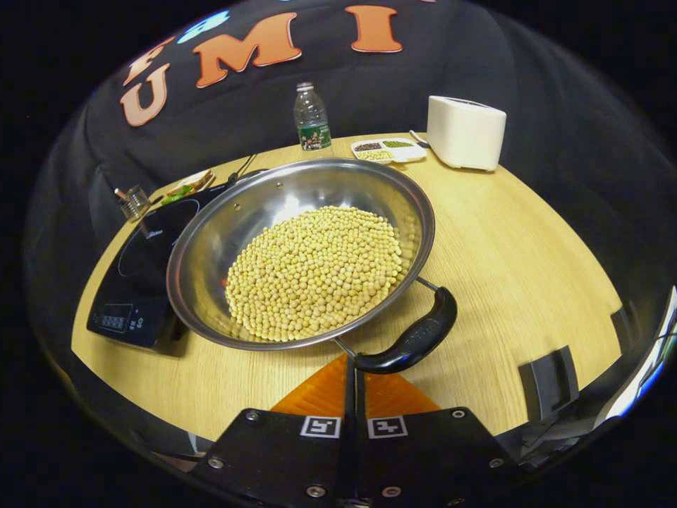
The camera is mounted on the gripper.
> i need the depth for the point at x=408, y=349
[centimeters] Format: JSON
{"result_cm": 10.0}
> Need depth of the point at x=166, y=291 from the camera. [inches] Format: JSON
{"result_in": 7.5}
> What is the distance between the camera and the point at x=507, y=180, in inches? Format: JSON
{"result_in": 13.0}
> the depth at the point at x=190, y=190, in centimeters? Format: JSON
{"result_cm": 44.7}
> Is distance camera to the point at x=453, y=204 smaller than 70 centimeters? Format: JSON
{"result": true}
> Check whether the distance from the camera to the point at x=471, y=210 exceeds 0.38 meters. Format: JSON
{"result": false}
